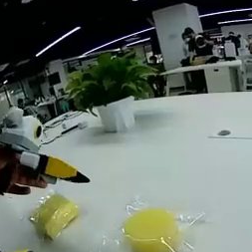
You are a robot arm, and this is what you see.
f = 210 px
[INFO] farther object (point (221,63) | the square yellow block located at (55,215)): point (221,63)
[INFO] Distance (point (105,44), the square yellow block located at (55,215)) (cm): 621.4
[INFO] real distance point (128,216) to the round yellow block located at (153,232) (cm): 11.2
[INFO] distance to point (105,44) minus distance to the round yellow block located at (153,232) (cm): 572.5
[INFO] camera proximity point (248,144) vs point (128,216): point (128,216)
